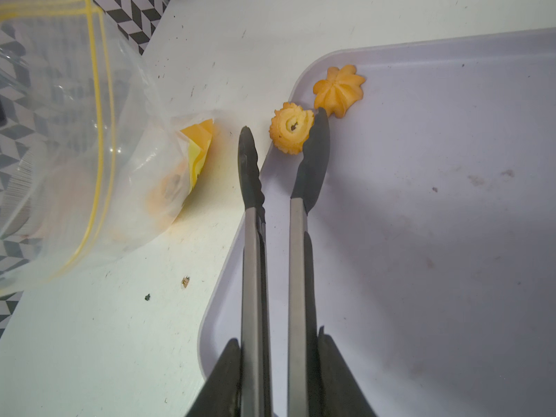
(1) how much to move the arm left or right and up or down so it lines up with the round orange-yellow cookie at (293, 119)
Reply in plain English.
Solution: Move 2.7 centimeters to the right and 6.7 centimeters up.
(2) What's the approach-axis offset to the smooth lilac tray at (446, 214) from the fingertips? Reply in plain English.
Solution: 6.4 centimeters along the approach axis.
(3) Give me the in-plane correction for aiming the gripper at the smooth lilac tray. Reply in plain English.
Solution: 11.2 centimeters to the right and 2.5 centimeters up, roughly.
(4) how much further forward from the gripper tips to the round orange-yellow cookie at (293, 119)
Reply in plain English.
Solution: Something like 14.2 centimeters.
